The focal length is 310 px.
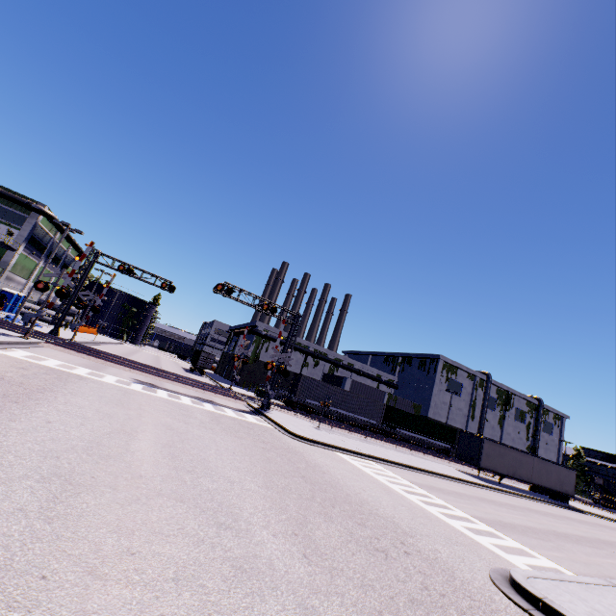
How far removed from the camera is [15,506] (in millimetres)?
4199

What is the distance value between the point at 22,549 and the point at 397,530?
26.4 feet

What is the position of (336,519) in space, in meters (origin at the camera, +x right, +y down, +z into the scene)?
(0.70, 5.22, 7.61)

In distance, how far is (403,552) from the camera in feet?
22.8

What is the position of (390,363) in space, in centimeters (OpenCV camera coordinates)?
(1750, 1177, 6550)

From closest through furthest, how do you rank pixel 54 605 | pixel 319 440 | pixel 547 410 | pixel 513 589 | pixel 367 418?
pixel 54 605
pixel 513 589
pixel 319 440
pixel 367 418
pixel 547 410

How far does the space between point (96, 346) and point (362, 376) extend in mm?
42762

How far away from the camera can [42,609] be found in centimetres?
291

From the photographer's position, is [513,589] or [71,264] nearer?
[513,589]

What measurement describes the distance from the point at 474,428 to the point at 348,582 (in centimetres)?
6239

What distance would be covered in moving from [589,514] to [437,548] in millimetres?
38219

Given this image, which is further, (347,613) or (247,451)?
(247,451)

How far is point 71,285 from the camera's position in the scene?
2112 centimetres

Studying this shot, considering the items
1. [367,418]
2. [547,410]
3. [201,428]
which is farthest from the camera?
[547,410]

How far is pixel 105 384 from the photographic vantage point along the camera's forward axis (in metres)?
14.9

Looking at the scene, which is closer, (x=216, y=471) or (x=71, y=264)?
(x=216, y=471)

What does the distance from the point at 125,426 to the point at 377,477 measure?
11.1 m

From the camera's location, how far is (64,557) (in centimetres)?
361

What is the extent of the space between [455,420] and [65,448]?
60281mm

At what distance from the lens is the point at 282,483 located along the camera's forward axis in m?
8.95

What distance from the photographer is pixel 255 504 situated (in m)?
6.87

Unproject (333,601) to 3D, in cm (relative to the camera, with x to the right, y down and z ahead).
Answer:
(37, 424, 445)

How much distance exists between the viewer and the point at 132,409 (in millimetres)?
11766
